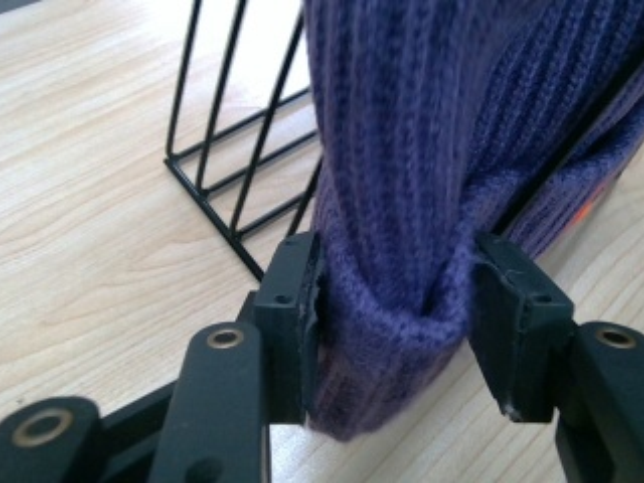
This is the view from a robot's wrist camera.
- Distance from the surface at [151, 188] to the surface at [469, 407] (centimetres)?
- 18.3 centimetres
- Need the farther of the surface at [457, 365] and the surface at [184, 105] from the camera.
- The surface at [184, 105]
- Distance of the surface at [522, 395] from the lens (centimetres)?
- 6.8 centimetres
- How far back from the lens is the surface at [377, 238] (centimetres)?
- 7.3 centimetres
